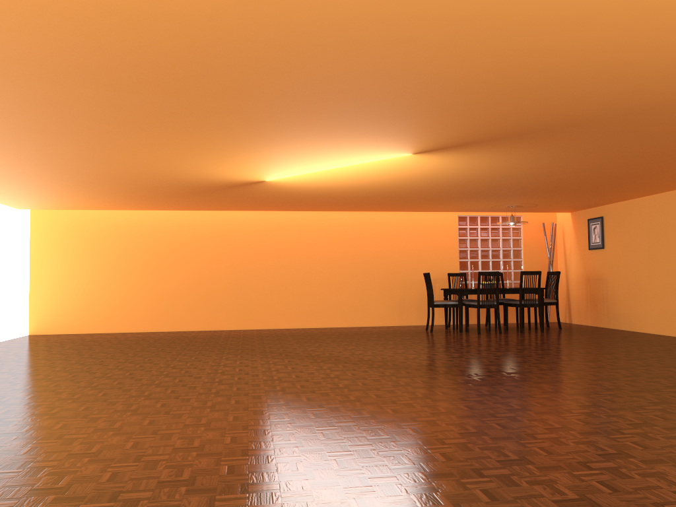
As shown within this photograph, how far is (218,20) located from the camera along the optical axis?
226 cm

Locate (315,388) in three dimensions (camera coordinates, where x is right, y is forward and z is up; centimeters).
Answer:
(-15, 384, -88)

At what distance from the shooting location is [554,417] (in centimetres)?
295

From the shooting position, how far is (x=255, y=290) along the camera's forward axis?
8.71m

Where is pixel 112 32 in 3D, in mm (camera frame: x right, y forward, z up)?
(-909, 2361, 890)

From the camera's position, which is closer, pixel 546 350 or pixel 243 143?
pixel 243 143

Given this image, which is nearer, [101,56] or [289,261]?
[101,56]

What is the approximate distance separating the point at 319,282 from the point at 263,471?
669 cm

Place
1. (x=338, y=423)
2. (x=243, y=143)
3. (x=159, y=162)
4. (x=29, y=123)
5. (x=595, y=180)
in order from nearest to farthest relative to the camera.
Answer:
(x=338, y=423) → (x=29, y=123) → (x=243, y=143) → (x=159, y=162) → (x=595, y=180)

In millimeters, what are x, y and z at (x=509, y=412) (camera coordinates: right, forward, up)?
(901, 3068, -835)

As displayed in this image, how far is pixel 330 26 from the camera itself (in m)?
2.33

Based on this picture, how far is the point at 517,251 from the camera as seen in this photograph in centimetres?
938

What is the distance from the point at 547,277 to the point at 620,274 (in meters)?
0.95

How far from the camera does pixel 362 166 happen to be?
517 centimetres

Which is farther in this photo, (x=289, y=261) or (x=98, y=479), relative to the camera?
(x=289, y=261)

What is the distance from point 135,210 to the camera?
850 centimetres

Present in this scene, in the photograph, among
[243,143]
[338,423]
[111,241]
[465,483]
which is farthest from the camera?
[111,241]

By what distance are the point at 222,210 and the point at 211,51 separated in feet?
18.9

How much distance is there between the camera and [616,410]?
10.1 ft

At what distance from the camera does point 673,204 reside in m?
6.88

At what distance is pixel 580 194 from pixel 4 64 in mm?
6286

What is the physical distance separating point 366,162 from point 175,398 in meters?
2.53

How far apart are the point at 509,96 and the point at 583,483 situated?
2.08 m
